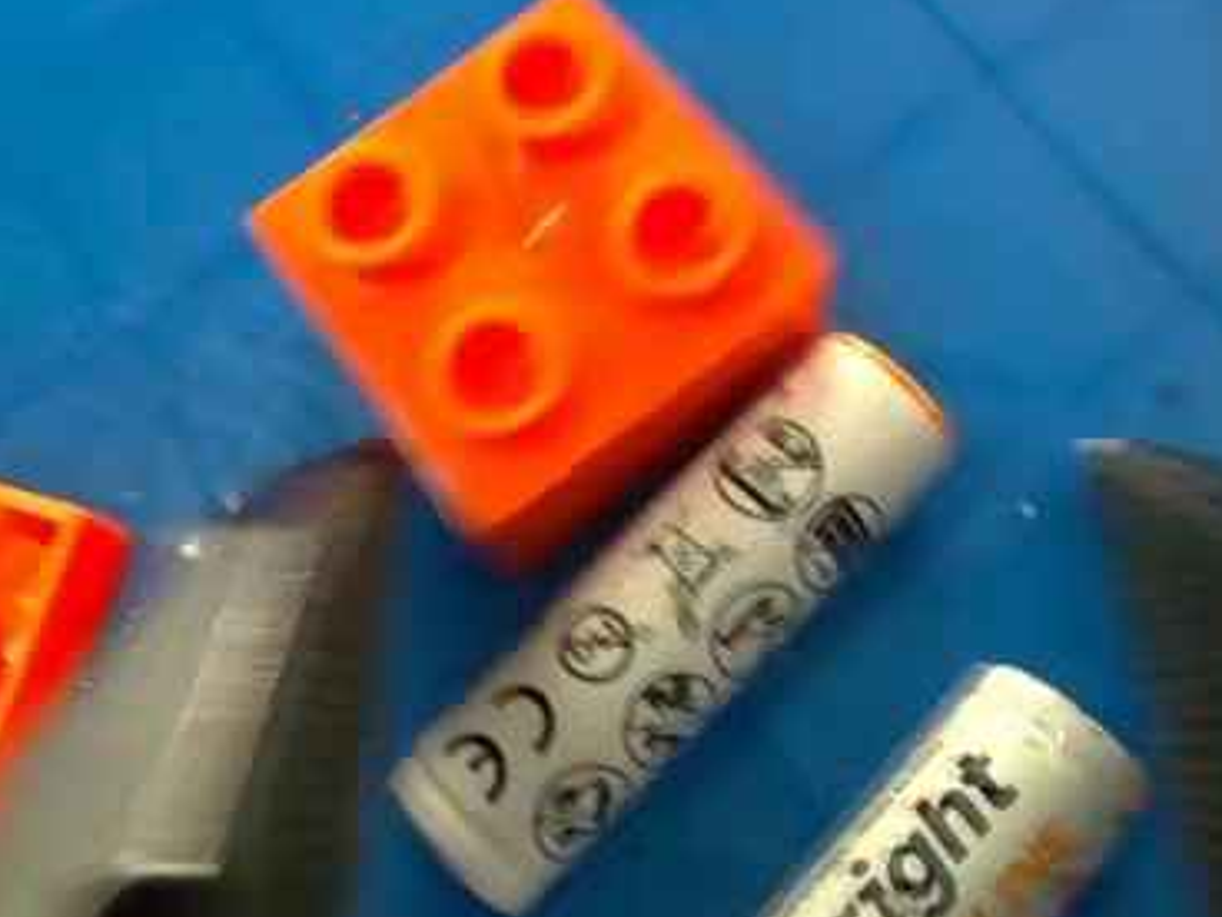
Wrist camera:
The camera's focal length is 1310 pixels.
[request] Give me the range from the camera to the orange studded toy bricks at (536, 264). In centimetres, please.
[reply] 9.9
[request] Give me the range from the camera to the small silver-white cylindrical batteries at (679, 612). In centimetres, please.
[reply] 9.9
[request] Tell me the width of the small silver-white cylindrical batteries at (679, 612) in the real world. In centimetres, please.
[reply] 1.4
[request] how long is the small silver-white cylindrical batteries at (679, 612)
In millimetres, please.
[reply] 51
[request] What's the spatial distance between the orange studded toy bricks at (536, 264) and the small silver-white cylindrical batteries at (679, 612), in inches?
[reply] 1.1
